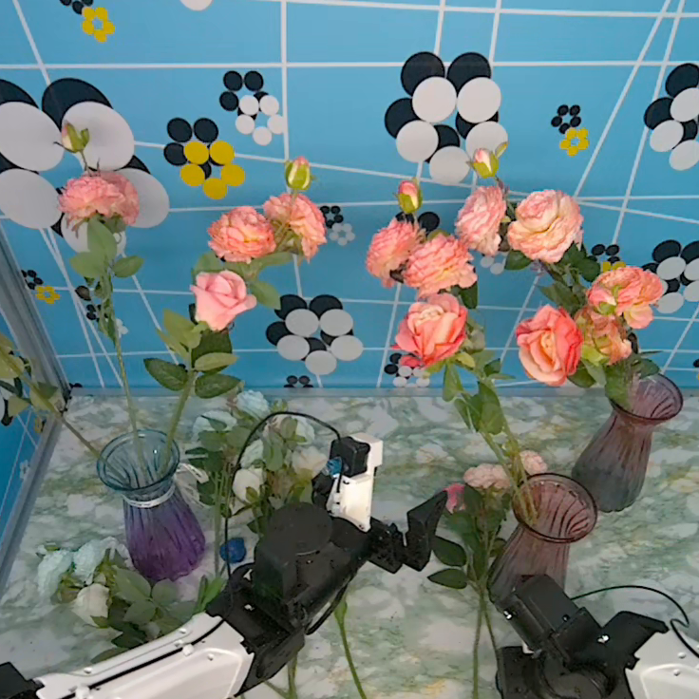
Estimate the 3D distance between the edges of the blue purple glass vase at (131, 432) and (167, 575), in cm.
21.1
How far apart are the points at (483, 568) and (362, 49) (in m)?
0.687
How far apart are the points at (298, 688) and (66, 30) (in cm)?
84.4
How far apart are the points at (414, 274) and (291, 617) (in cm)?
36.6
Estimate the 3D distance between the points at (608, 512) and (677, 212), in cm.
44.6
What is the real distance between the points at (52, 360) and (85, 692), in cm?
87.7
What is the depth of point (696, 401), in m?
1.227
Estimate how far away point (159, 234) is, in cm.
100.8
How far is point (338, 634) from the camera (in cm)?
94.2
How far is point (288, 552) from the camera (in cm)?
59.3
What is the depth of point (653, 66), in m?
0.857
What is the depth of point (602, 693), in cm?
62.1
